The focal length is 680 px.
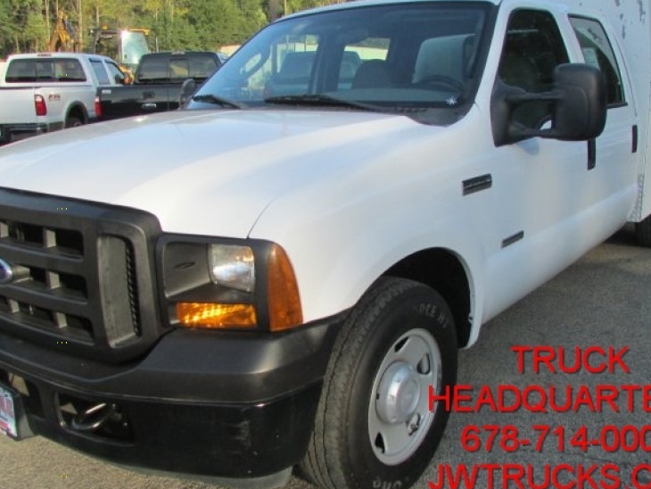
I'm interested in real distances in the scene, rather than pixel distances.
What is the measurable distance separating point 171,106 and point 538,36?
9756 mm

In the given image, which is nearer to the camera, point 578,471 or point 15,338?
point 15,338

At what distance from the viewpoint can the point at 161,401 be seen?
1905 millimetres

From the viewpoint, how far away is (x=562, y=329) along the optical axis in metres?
4.19

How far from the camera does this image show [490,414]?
3174 mm

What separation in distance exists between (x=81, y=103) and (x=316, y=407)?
11.6 meters

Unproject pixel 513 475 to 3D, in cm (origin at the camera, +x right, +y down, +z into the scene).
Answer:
(75, 93, 272)

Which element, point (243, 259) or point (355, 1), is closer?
point (243, 259)

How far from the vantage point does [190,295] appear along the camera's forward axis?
194 cm

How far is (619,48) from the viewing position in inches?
177

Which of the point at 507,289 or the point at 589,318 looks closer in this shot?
the point at 507,289

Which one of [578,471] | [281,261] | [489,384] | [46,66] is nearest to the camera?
[281,261]

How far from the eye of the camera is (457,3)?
10.8 ft

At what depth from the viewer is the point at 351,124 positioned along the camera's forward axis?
262 centimetres

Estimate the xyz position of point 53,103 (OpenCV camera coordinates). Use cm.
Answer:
(-455, -236, 1137)

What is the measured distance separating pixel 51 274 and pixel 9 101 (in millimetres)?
9641

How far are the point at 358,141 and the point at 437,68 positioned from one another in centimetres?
86

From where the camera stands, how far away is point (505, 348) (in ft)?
12.9

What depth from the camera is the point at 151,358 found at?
1.93 m

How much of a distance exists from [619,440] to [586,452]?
21 centimetres

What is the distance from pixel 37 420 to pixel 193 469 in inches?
22.8

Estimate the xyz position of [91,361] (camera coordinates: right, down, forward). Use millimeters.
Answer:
(-706, 354, 2063)

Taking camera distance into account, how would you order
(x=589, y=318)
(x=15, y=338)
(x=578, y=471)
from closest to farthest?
(x=15, y=338)
(x=578, y=471)
(x=589, y=318)
